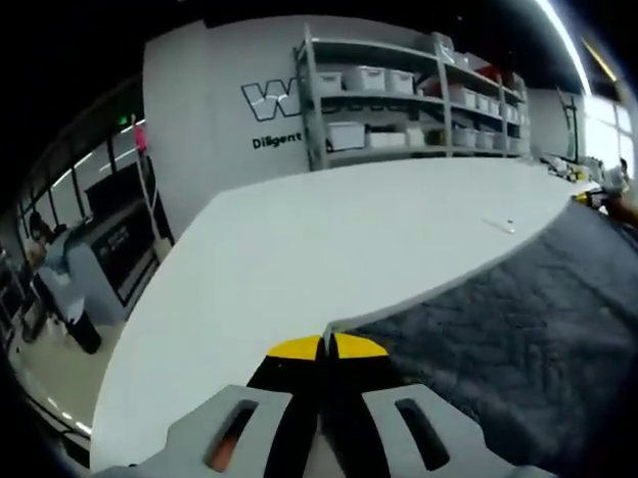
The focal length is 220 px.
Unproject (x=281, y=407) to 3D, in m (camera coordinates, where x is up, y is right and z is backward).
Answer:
(-0.059, -0.013, -0.058)

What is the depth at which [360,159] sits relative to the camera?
7.758ft

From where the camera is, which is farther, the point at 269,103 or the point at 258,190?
the point at 269,103

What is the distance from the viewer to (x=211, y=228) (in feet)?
1.164

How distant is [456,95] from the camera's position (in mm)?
1917

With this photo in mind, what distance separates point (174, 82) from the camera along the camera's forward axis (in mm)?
1383

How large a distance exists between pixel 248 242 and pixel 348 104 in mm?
2452

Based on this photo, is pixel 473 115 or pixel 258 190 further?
pixel 473 115

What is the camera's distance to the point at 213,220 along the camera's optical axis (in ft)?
1.310

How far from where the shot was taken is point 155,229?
5.681 ft

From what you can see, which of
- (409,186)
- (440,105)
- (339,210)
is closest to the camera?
(339,210)

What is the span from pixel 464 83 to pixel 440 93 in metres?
0.613

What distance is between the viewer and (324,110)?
2.109 metres

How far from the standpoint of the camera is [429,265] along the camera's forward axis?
0.180 m

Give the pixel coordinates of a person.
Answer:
(37, 225)

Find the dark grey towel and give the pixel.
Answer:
[504,332]

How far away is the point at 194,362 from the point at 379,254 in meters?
0.188

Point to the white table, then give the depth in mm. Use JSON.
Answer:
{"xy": [300, 251], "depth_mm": 237}

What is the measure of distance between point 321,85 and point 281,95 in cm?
56.4

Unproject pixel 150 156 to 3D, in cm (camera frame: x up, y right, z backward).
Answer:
(83.2, -171.0, -158.4)
